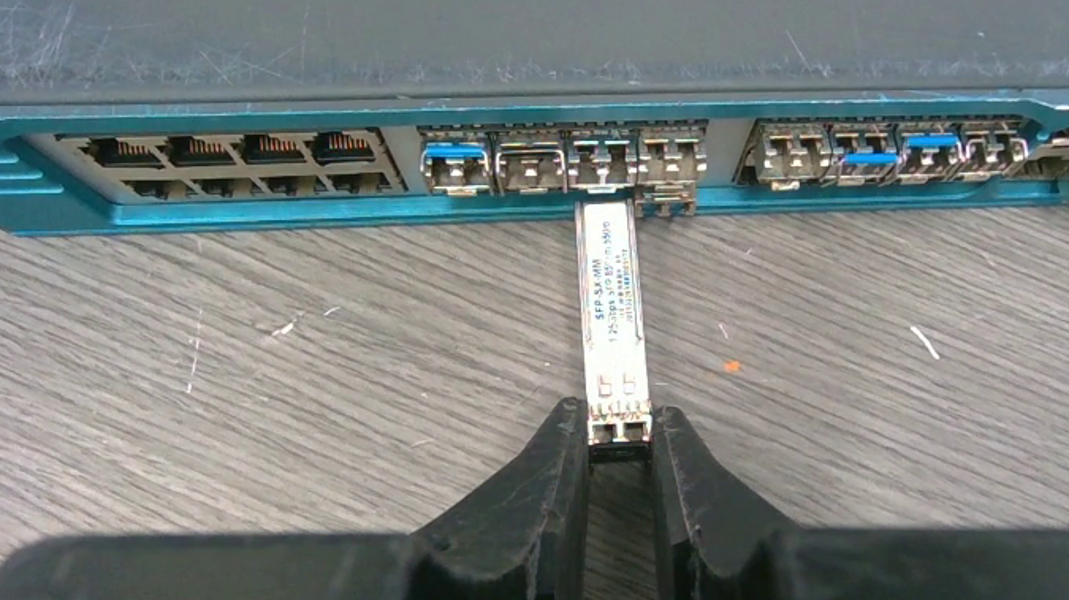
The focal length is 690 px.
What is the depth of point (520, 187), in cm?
14.1
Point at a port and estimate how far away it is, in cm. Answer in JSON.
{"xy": [528, 157], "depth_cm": 13.9}
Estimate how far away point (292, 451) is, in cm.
14.6
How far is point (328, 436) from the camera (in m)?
0.148
